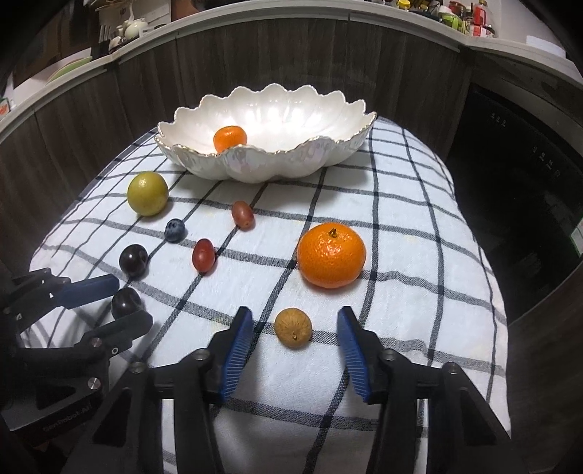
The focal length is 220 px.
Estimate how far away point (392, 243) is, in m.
0.178
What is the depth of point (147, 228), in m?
0.197
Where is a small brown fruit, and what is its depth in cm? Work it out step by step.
Pixel: (293, 328)
Edges: (278, 313), (308, 343)
Span in the image = sqrt((308 - 278)^2 + (343 - 313)^2) = 42 px
True span ≈ 2.4 cm
Depth = focal length * true span / span in the image = 220 * 2.4 / 42 = 12.6 cm
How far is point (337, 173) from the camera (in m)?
0.251
